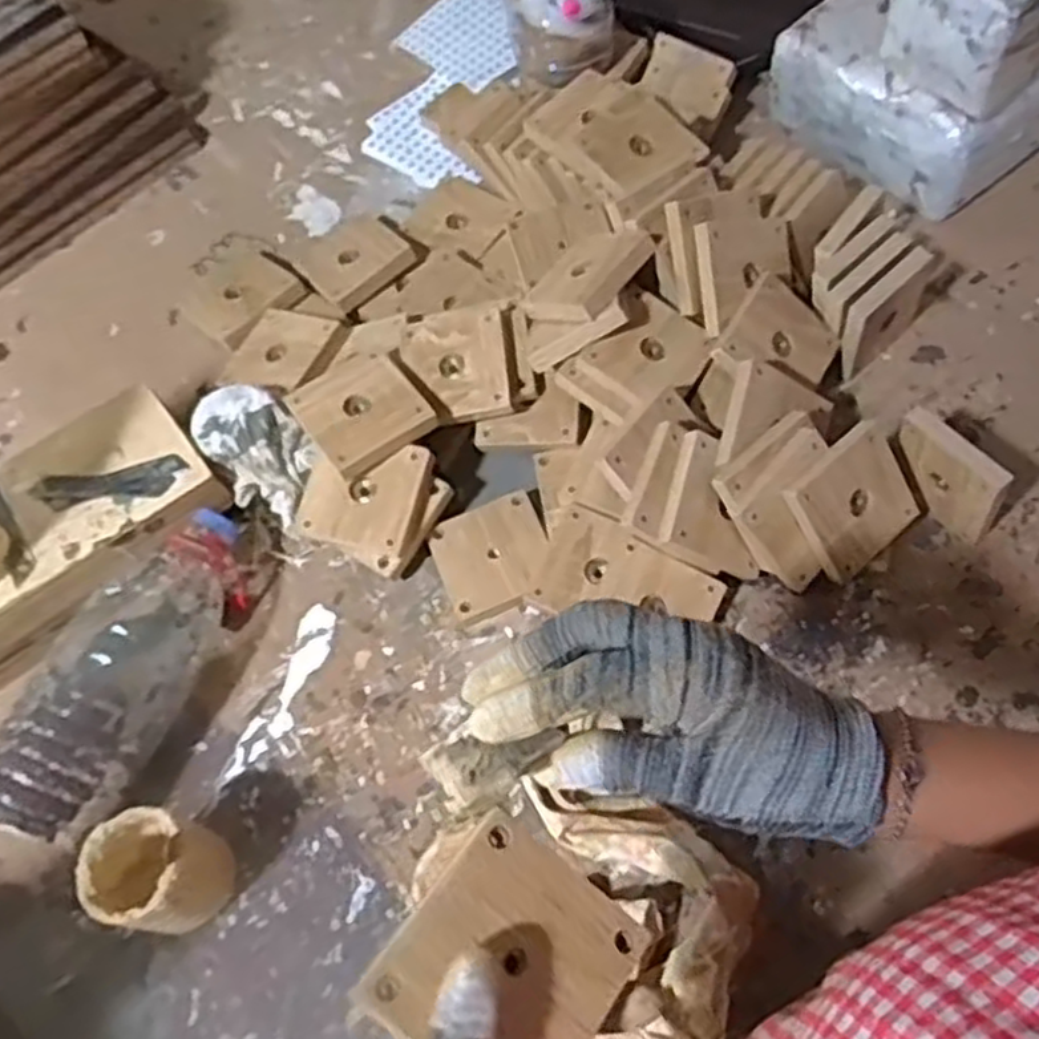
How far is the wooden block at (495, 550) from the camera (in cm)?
68.8
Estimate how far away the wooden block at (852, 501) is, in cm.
64.1
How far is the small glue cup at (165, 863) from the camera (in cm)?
57.1
